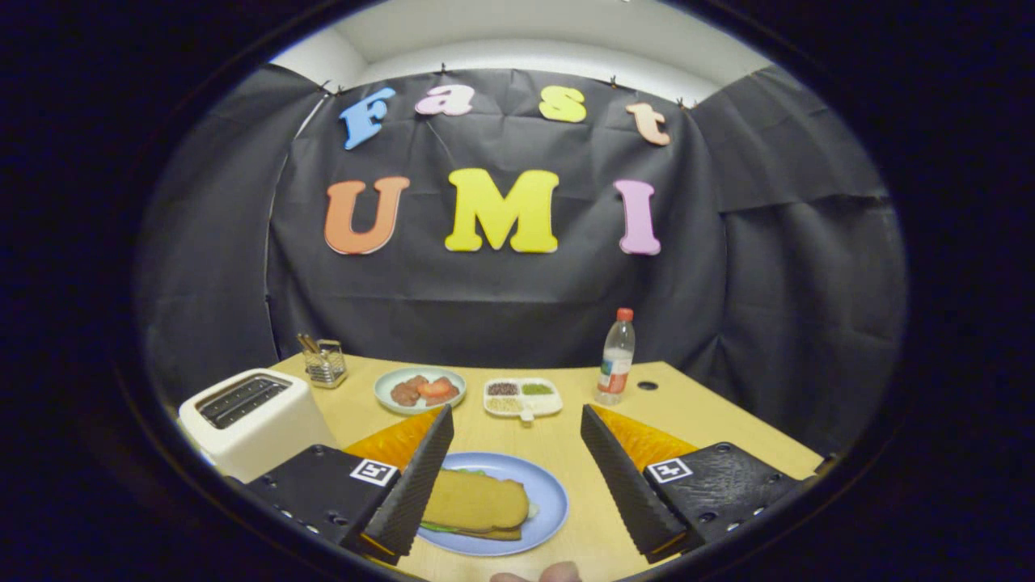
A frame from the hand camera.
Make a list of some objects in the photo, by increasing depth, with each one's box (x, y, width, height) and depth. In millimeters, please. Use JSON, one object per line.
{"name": "metal wire basket", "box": [303, 340, 45, 48], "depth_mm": 437}
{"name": "white divided tray", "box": [483, 377, 80, 45], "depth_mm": 481}
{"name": "plastic bottle", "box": [595, 308, 40, 98], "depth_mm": 483}
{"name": "white plate", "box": [374, 367, 92, 48], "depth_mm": 495}
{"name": "red tomato slice", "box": [417, 377, 34, 21], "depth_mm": 518}
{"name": "orange letter U", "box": [325, 176, 85, 79], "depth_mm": 718}
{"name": "yellow letter M", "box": [445, 168, 114, 85], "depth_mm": 803}

